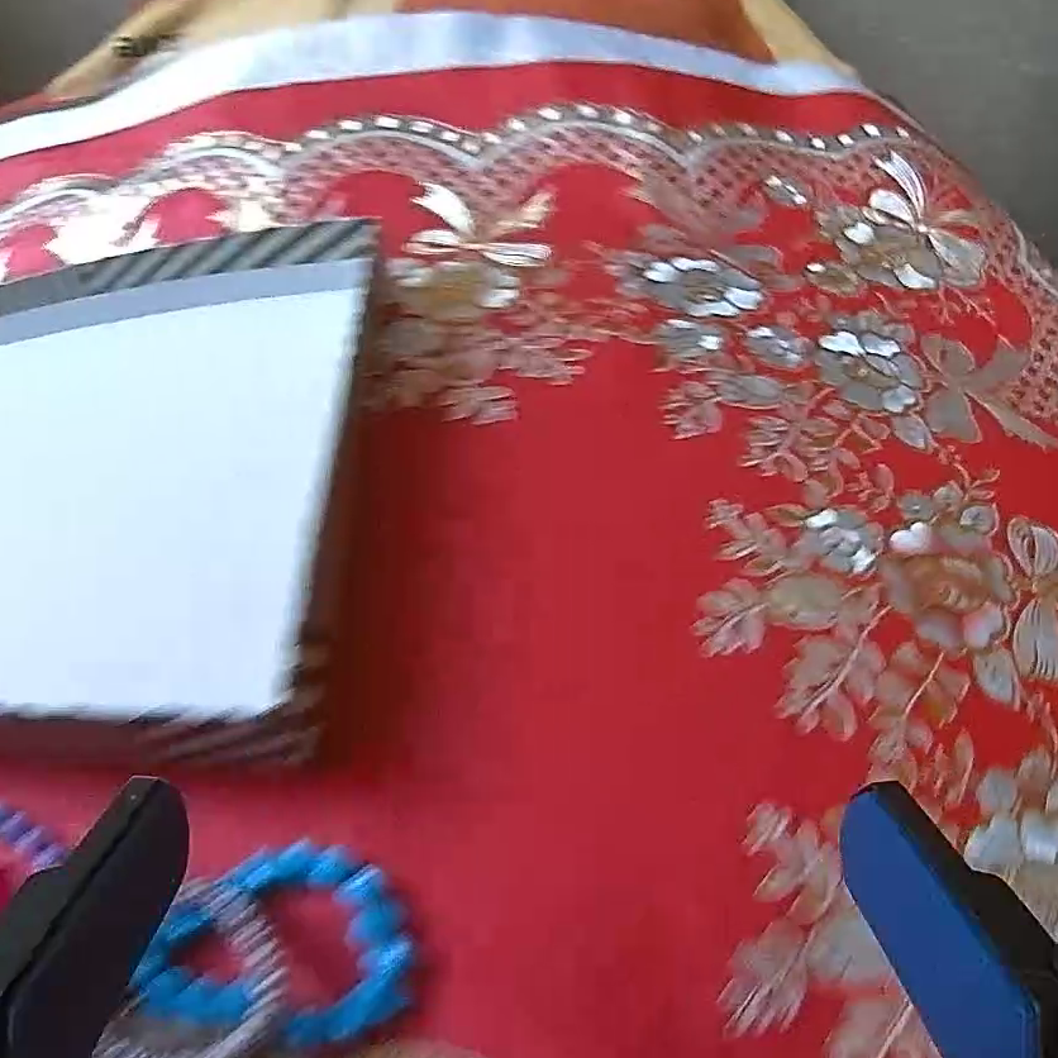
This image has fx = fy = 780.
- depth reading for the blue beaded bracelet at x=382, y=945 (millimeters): 165
